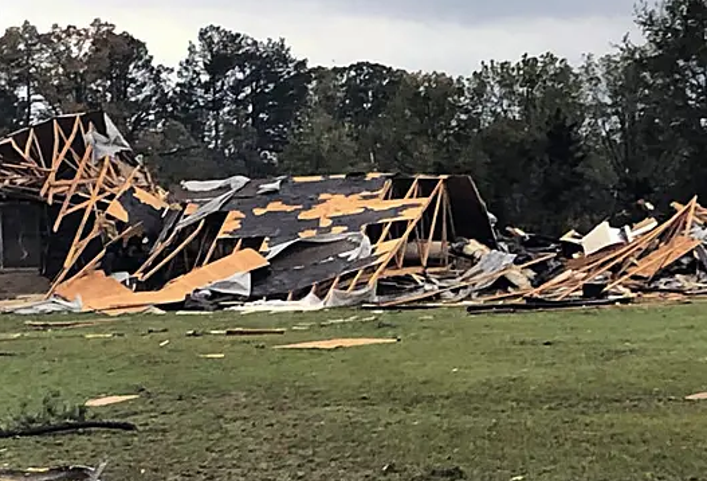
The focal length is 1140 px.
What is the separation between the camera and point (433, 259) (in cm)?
2056

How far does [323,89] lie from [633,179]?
84.0 feet

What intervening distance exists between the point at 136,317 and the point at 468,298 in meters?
5.11

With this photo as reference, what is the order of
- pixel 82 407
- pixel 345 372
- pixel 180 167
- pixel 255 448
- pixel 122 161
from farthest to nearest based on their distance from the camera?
pixel 180 167
pixel 122 161
pixel 345 372
pixel 82 407
pixel 255 448

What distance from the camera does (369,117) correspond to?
190ft

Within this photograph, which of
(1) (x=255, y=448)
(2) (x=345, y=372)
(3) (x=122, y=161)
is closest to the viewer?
(1) (x=255, y=448)

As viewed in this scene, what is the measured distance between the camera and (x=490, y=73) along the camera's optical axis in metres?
46.2

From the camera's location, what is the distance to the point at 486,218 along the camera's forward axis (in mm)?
22539

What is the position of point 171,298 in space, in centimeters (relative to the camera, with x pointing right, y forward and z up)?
(-286, 1804, -92)

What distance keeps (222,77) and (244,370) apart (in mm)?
53586

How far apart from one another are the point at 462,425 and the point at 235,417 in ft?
4.58

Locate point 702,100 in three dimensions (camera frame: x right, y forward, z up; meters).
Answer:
(12.62, 40.64, 5.08)

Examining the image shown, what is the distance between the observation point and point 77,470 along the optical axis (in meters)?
4.27

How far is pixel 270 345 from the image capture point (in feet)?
35.9

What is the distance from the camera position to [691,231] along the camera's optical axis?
64.6 ft

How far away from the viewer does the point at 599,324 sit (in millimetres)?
12515

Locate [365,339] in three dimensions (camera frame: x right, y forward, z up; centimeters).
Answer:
(12, 1141, -99)

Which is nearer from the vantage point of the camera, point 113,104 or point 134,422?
point 134,422

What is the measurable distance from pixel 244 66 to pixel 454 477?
57931mm

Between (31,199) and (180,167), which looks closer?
(31,199)

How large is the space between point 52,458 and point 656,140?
125ft

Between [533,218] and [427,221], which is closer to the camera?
[427,221]

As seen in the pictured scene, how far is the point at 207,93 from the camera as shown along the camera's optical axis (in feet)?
198
